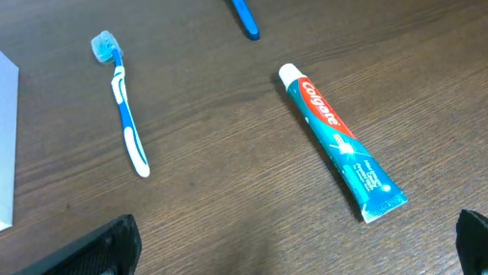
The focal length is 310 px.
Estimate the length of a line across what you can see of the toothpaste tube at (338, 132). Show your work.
Real span ≈ 12.4 cm
Edges: (304, 75), (387, 212)
Span in the image = √((387 - 304)² + (212 - 75)²) = 160 px
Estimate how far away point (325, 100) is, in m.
0.251
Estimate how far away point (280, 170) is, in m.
0.235
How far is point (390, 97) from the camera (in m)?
0.271
